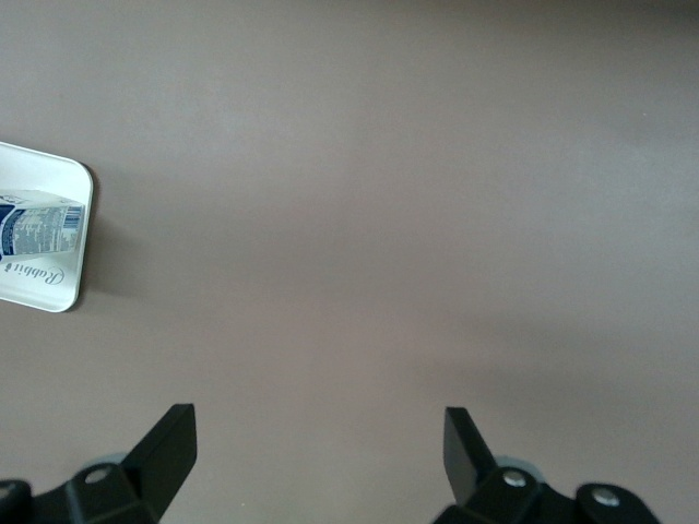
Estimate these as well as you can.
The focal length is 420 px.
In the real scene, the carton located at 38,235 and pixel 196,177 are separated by 0.21m, point to point.
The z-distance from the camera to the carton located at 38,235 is 0.53m.
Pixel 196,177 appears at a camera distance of 0.57m.
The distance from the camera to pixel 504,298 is 0.57m.
